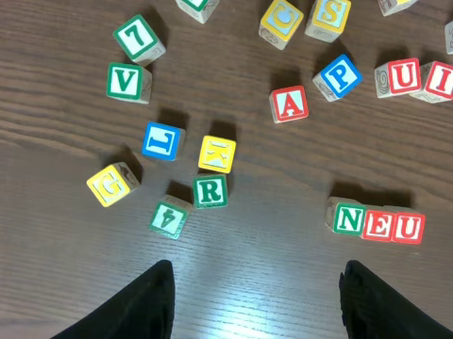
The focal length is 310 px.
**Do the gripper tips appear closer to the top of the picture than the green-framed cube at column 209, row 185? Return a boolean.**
False

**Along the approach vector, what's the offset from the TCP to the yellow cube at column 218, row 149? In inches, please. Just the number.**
7.5

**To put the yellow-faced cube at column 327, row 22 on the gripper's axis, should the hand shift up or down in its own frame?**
up

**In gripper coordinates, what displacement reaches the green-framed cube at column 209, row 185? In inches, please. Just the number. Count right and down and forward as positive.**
-1.6, 2.6, 7.1

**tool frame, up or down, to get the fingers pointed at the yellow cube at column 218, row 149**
down

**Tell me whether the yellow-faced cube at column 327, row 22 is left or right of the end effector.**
right

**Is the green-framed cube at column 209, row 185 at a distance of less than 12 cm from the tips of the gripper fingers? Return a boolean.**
False

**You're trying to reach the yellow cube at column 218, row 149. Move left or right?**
left

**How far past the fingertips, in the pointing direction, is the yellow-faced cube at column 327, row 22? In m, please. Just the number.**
0.234

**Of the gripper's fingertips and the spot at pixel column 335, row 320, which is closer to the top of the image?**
The gripper's fingertips

